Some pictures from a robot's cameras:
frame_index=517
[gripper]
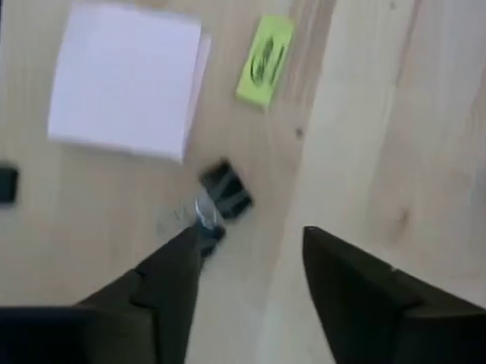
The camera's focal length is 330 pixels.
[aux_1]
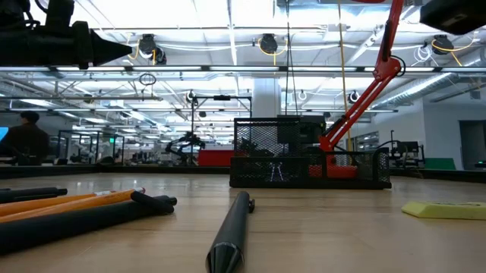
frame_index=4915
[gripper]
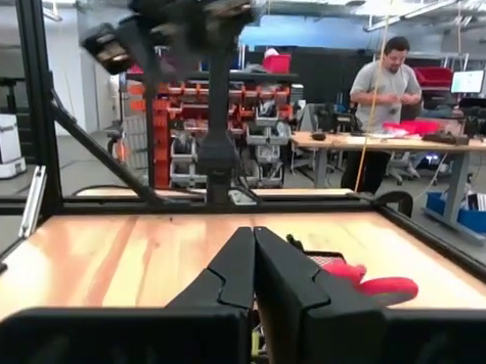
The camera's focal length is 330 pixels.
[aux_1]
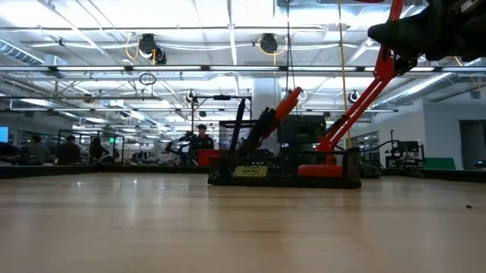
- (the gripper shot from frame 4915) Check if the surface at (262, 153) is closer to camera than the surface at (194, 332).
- nope
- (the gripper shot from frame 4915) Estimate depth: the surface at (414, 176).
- about 4218 mm
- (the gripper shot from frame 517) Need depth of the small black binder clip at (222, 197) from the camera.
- about 192 mm
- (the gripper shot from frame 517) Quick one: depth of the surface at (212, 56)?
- about 186 mm
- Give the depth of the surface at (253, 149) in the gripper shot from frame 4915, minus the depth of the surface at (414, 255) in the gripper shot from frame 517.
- 2146 mm
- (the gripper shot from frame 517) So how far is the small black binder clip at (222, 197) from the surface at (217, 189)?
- about 6 mm
